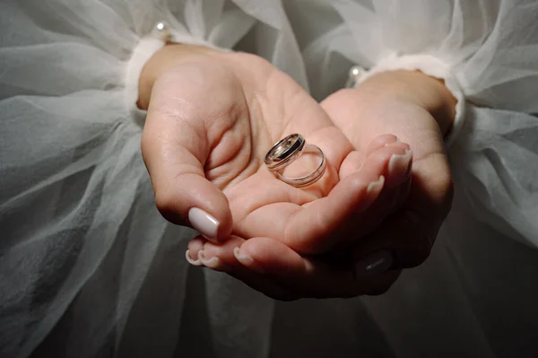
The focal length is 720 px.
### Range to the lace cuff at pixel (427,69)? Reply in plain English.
In camera coordinates, the lace cuff at pixel (427,69) has a depth of 16.7 inches.

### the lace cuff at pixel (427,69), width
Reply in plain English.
The span of the lace cuff at pixel (427,69) from edge to edge is 2.7 inches.

